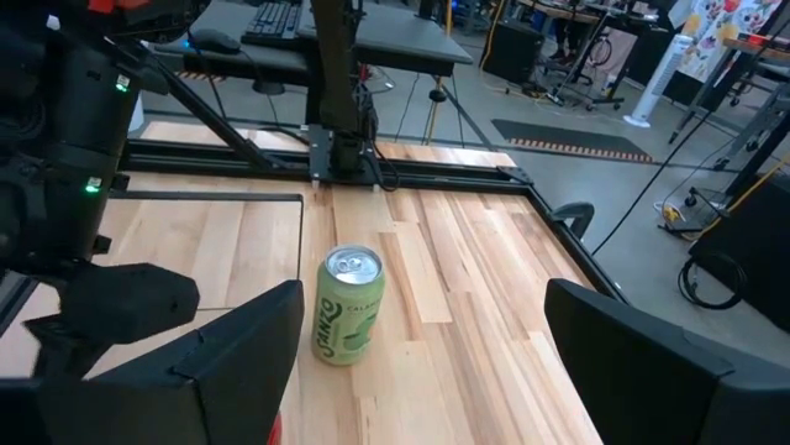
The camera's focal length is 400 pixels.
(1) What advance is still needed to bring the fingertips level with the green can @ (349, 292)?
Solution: 22.0 cm
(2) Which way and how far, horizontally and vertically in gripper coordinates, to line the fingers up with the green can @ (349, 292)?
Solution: 5.0 cm to the left; 12.7 cm down
